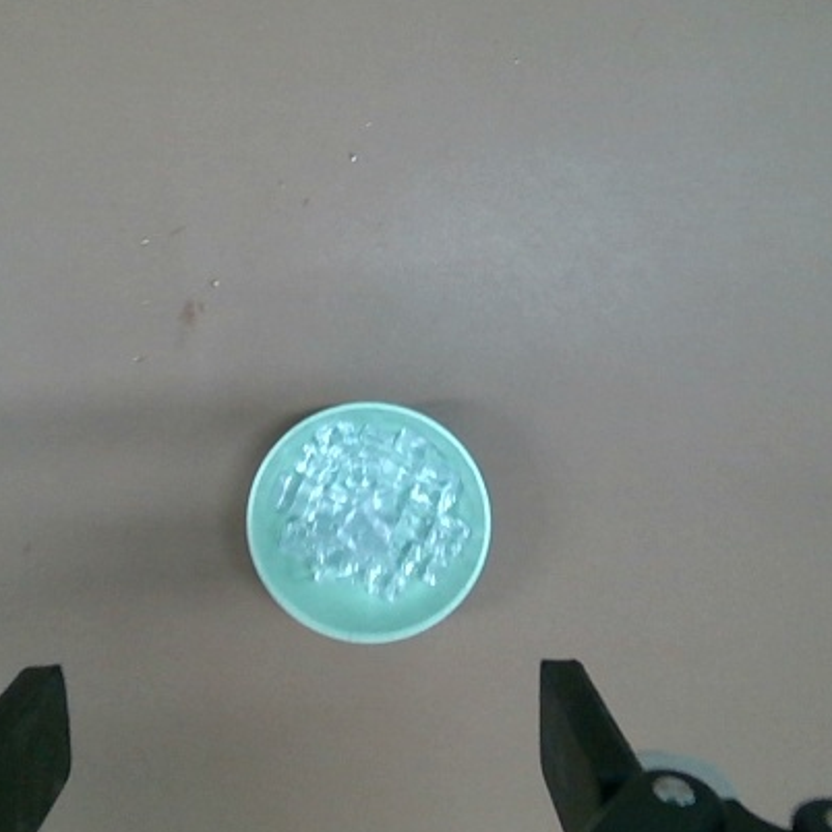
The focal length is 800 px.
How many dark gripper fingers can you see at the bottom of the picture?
Two fingers
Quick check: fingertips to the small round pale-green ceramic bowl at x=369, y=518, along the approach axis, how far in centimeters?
roughly 30.3 centimetres
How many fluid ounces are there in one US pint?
16 fluid ounces
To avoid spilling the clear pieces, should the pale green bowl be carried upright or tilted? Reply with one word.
Upright
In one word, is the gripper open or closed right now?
Open
